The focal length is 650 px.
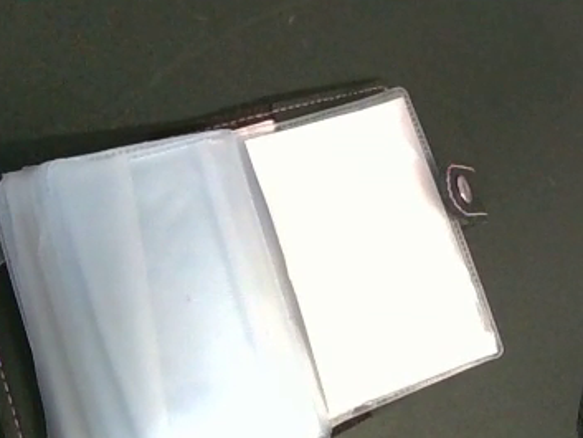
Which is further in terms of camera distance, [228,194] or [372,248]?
[372,248]

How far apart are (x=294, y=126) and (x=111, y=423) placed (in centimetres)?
10.4

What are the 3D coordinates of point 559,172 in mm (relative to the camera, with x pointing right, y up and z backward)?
(119, 21, -289)

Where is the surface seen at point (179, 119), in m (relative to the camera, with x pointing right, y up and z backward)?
(-0.034, 0.030, -0.193)

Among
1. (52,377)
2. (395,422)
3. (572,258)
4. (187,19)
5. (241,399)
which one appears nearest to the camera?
(52,377)

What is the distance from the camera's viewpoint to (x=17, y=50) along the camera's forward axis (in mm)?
171

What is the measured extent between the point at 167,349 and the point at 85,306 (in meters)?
0.023

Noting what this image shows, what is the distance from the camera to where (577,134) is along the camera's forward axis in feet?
0.987

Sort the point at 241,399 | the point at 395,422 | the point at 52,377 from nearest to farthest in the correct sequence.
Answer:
1. the point at 52,377
2. the point at 241,399
3. the point at 395,422

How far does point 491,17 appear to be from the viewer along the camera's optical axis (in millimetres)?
281

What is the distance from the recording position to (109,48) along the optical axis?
7.28 inches

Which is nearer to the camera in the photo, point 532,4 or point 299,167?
point 299,167

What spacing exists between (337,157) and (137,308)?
8.7cm

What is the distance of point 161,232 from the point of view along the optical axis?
16.8 centimetres

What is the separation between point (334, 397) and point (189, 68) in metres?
0.110

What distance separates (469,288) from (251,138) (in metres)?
0.085

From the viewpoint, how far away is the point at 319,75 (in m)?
0.225

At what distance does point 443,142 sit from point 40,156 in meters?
0.151

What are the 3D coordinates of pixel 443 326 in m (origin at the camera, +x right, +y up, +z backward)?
(0.048, -0.034, -0.209)

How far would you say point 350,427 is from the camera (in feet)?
0.683

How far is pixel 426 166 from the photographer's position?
8.39 inches

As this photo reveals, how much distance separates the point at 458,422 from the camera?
0.236 metres
